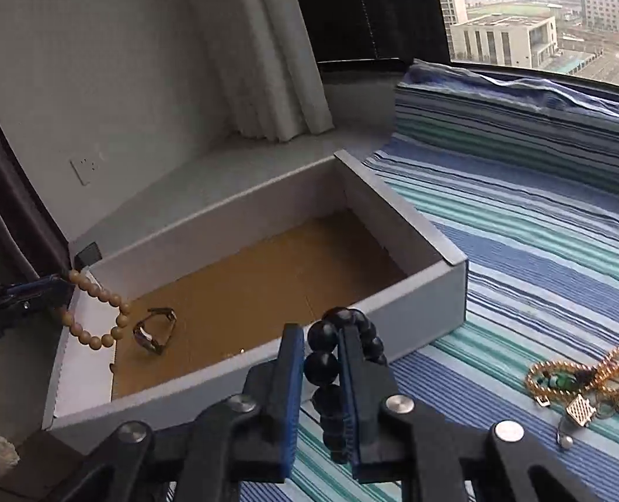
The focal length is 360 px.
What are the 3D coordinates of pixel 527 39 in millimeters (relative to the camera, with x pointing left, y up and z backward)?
(-447, 433, -543)

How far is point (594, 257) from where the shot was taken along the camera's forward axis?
360 mm

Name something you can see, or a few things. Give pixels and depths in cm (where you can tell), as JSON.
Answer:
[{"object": "black bead bracelet", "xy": [322, 367]}, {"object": "striped bedspread", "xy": [586, 278], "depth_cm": 34.4}, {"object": "box", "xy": [440, 302], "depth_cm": 32.9}]

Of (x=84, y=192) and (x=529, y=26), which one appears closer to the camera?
(x=529, y=26)

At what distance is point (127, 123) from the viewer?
89.1 cm

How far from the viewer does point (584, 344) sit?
0.289 metres

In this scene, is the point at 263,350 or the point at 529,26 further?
the point at 529,26

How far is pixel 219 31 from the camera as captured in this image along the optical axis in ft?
2.665

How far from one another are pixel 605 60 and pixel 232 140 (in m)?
1.026

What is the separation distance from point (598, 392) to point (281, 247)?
1.564 ft

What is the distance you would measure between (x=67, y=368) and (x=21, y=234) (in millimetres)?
601

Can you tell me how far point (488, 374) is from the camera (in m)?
0.313

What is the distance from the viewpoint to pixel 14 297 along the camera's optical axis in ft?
0.597

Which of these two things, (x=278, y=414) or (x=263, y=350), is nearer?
(x=278, y=414)

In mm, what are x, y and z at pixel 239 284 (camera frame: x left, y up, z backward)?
(103, -50, -526)

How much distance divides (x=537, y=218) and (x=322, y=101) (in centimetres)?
60.5

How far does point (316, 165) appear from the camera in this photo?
53.9cm

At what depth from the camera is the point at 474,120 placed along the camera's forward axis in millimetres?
588
